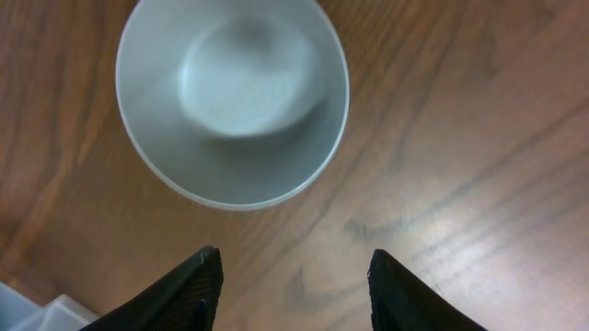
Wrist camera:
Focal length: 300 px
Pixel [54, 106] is 0.0 inches above the table.
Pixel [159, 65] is 1.0 inches above the table.
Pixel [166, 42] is 1.0 inches above the table.
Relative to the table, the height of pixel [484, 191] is 0.0 inches.
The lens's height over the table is 7.5 inches.
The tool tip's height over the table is 4.4 inches.
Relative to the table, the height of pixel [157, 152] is 1.6 inches.
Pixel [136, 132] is 1.8 inches above the table.
